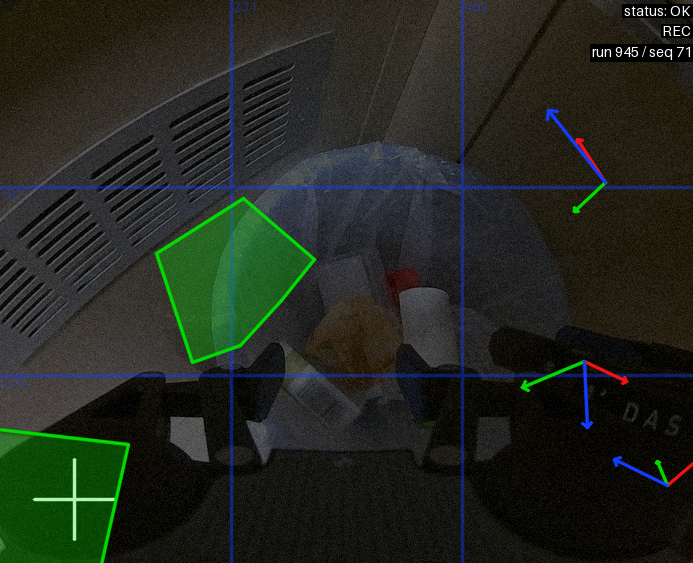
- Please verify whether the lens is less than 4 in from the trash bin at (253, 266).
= no
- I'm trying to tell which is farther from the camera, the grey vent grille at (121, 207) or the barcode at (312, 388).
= barcode
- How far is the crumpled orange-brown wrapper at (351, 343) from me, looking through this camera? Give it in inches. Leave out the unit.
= 10.2
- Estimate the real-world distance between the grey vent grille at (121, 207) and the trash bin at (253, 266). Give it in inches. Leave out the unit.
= 3.9
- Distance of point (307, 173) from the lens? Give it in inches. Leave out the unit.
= 9.2
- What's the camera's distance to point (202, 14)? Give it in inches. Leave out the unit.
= 3.5
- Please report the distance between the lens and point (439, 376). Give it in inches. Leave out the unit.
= 4.3
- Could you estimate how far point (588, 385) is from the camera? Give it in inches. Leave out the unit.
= 4.3
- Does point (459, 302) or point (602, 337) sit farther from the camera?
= point (459, 302)
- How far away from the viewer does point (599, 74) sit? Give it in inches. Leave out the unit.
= 5.8
